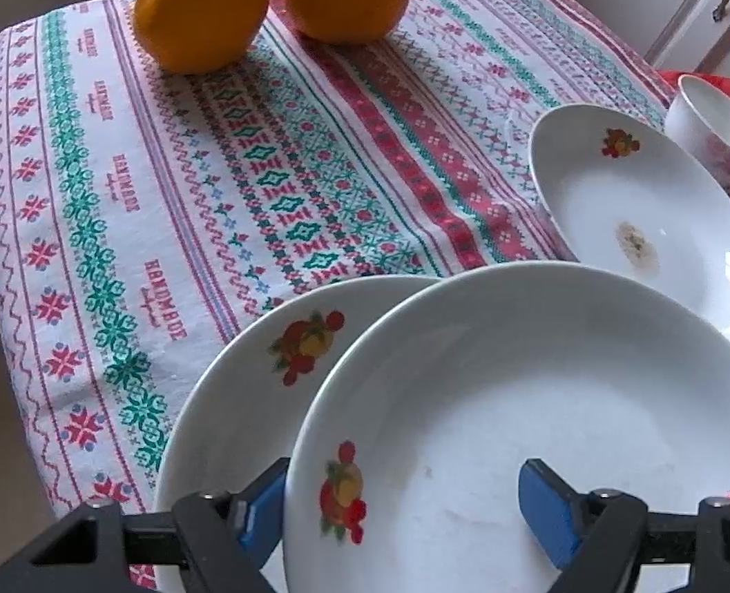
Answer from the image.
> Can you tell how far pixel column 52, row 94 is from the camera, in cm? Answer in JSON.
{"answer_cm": 24.4}
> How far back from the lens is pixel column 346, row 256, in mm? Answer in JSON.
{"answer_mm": 228}
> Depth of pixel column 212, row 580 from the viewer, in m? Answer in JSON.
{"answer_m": 0.065}
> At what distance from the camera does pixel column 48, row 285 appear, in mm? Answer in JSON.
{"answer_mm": 192}
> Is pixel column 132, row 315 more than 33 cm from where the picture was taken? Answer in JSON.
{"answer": false}
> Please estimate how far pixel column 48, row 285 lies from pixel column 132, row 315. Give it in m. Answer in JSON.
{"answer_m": 0.045}
